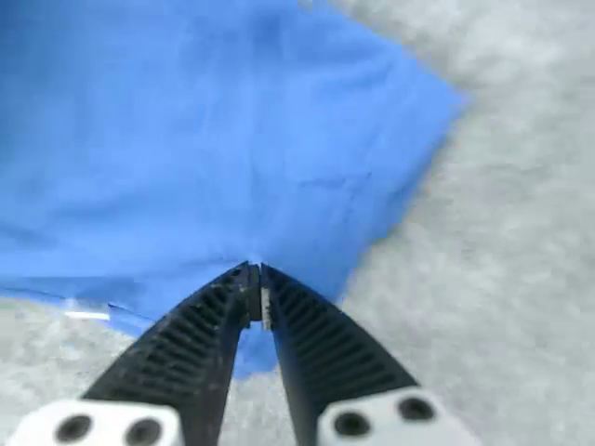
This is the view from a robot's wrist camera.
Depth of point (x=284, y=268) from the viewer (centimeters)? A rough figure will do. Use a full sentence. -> The distance between the lens and point (x=284, y=268) is 16 centimeters.
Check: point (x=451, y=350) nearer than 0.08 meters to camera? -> no
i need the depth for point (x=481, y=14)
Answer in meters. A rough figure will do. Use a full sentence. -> In camera coordinates, point (x=481, y=14) has a depth of 0.14 meters.
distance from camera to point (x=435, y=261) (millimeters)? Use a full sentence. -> The camera is separated from point (x=435, y=261) by 177 millimeters.
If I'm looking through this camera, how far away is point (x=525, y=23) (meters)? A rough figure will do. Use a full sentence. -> Measured from the camera, point (x=525, y=23) is 0.14 meters away.
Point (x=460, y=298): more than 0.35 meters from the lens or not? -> no
